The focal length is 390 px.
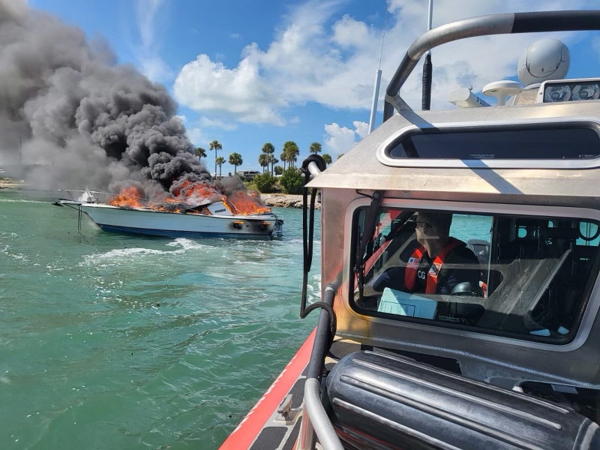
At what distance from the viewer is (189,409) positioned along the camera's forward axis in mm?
4555

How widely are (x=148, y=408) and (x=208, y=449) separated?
42.9 inches

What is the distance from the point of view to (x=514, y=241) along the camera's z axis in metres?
2.32

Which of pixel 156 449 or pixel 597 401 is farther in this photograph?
pixel 156 449

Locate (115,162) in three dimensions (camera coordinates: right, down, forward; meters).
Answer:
(-16.01, -5.42, 34.16)

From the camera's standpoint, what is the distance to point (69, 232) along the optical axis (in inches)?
797

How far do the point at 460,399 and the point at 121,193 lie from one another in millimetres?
29815

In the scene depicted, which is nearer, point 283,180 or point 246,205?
point 246,205

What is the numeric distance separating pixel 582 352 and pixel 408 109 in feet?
5.50

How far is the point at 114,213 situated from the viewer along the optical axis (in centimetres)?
2020

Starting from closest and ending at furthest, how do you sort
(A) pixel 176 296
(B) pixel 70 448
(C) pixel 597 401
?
(C) pixel 597 401 → (B) pixel 70 448 → (A) pixel 176 296

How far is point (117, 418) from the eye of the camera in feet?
14.3

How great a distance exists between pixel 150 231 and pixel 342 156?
19993mm

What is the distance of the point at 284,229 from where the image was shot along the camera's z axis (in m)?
28.3

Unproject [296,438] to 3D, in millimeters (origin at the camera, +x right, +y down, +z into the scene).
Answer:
(-21, 1310, 2422)

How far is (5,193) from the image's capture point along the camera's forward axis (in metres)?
57.6

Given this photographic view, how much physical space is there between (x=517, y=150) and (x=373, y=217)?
2.68 feet

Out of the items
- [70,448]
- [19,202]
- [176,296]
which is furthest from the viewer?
[19,202]

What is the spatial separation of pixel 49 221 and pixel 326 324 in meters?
27.4

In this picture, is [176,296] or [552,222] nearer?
[552,222]

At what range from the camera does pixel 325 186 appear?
2.12 m

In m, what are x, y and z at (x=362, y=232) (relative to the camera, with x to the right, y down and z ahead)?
(0.37, 0.05, 2.35)

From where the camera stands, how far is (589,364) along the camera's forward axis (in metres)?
2.08
